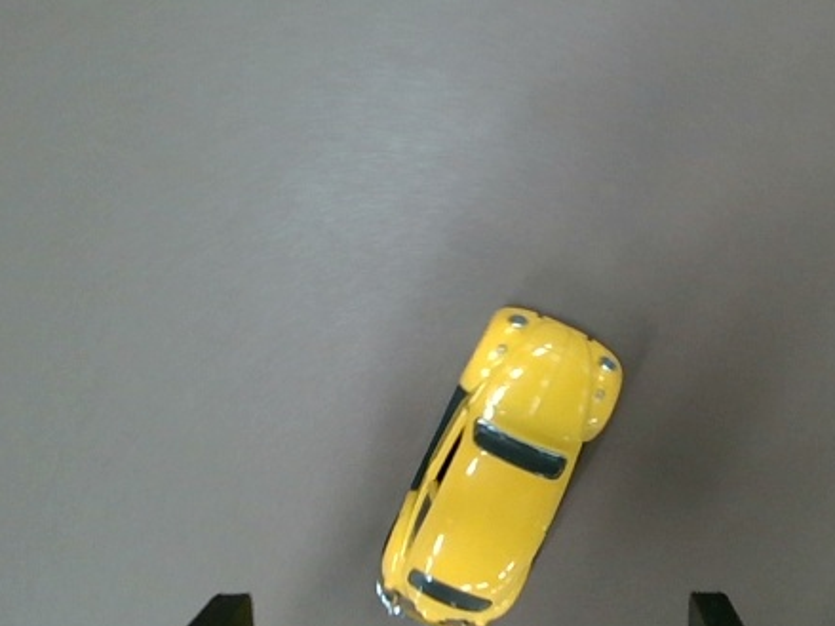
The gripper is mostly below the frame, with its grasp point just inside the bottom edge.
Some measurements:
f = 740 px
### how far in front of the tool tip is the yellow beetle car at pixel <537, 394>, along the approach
5.7 centimetres

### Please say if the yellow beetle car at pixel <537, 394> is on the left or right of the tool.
right

